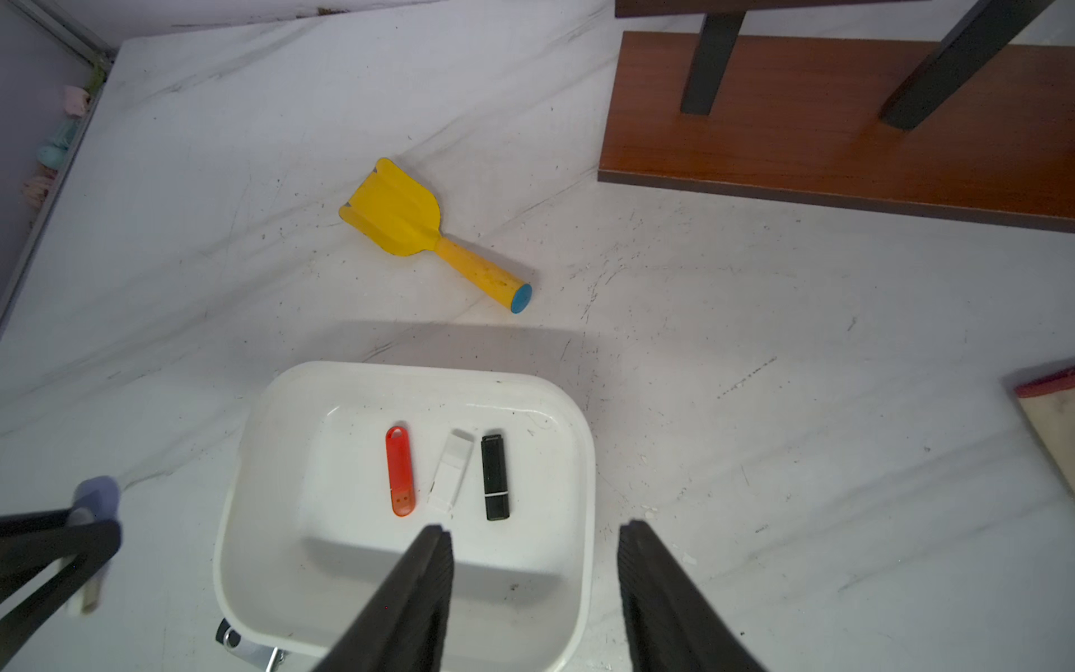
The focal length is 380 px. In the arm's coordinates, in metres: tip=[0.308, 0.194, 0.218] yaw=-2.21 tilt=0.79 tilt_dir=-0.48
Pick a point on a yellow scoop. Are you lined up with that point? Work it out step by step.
Yellow scoop: at (393, 211)
Going straight down, the gripper lands at: (574, 490)
Offset right in the picture ≈ -0.166 m
Offset up in the picture ≈ 0.232 m
Picture right, in the arm's axes = (cos(yaw), sin(yaw)) = (cos(-2.21), sin(-2.21)) = (-0.597, -0.803)
Picture up, in the arm's axes = (-sin(yaw), cos(yaw)) = (0.803, -0.597)
Move = offset right × picture right + offset up × picture up = -0.166 × (-0.597, -0.803) + 0.232 × (0.803, -0.597) = (0.285, -0.005) m
Goal = tip + move = (0.308, 0.194) + (0.285, -0.005) = (0.593, 0.189) m
Length of the move = √(0.285² + (-0.005)²) = 0.285 m
Lined up (within 0.02 m)? 0.285 ≥ 0.02, so no
